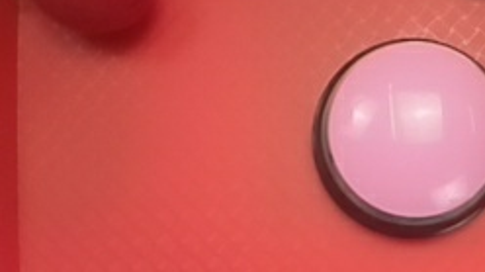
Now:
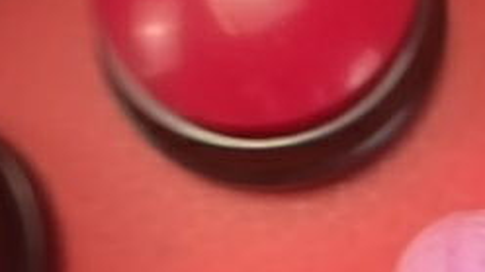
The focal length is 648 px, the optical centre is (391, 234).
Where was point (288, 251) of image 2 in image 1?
out of view
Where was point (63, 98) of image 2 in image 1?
out of view
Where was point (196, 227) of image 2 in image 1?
out of view
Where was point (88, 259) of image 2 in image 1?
out of view
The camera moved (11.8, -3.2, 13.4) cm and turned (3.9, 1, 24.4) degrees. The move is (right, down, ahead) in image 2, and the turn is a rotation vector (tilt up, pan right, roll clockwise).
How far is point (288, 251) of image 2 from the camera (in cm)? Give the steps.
Match in image 1: out of view, so can't triangulate
Estimated depth ≈ 16.1 cm
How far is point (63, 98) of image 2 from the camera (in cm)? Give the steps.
Match in image 1: out of view, so can't triangulate
Estimated depth ≈ 16.5 cm
